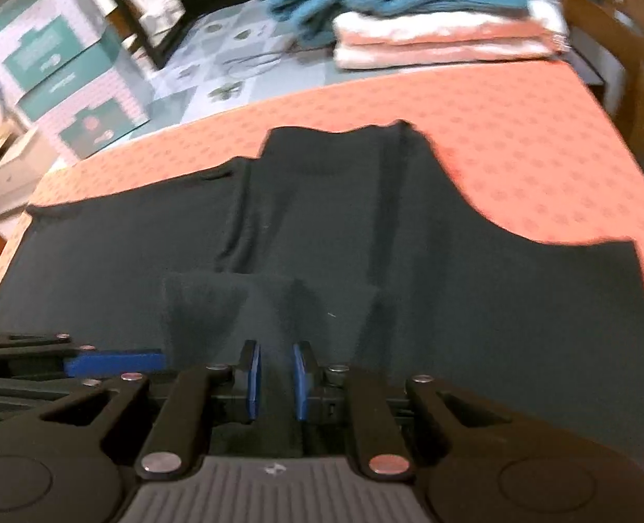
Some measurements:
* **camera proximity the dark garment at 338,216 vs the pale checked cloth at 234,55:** The dark garment
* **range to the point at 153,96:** 56 centimeters
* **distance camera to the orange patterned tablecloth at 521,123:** 31 centimeters
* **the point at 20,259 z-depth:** 41 centimeters
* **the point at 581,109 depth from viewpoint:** 30 centimeters
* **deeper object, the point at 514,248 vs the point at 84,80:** The point at 84,80
